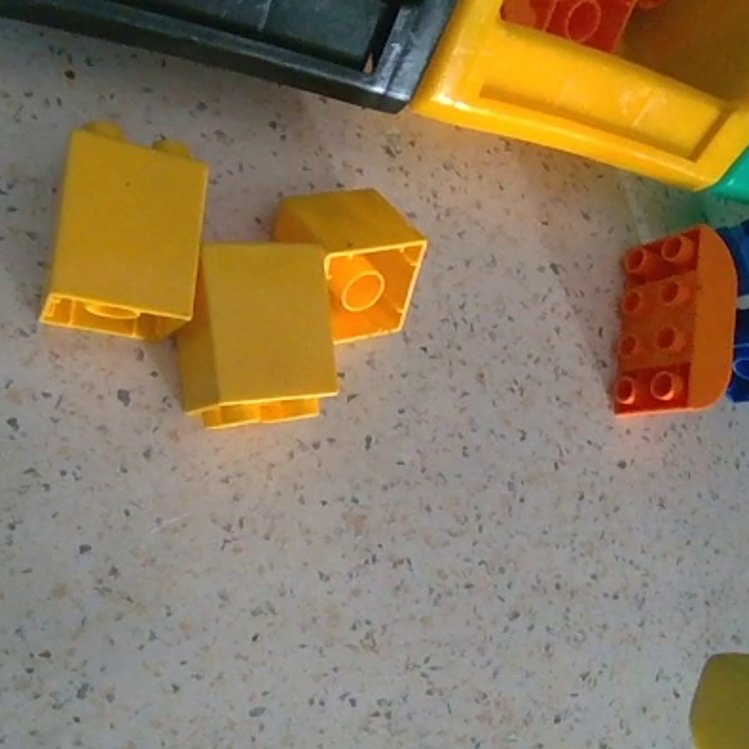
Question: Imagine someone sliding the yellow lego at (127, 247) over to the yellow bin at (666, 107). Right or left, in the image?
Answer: Right

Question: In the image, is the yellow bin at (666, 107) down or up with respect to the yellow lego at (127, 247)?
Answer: Up

